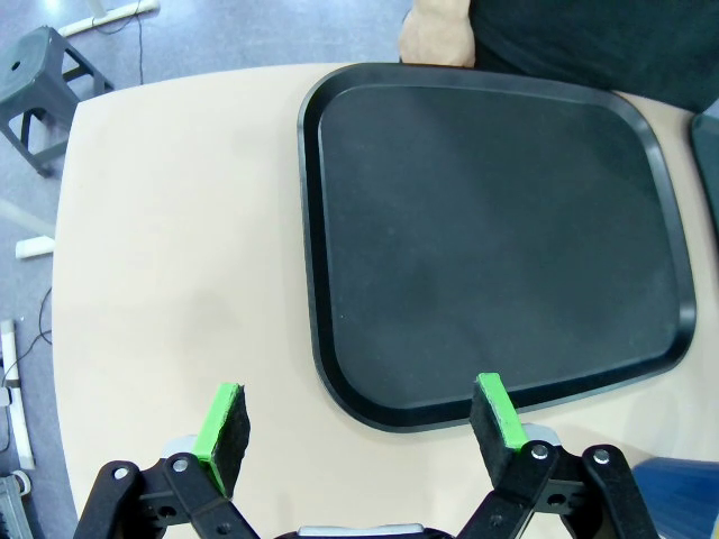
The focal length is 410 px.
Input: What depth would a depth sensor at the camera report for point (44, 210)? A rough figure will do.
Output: 1.08 metres
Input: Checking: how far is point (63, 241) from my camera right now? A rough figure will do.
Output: 0.25 metres
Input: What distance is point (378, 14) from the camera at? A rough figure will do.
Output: 1.30 metres
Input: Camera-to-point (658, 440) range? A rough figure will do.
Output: 0.27 metres
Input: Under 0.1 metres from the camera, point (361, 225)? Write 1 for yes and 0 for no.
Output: 0
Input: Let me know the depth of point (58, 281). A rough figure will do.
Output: 0.24 metres
